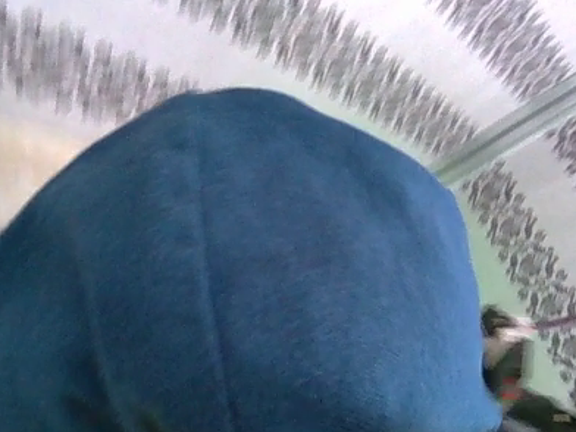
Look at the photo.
sensor-to-point (516, 24) distance ... 62 cm.
sensor-to-point (341, 316) distance ... 8 cm.
sensor-to-point (257, 80) distance ... 56 cm.
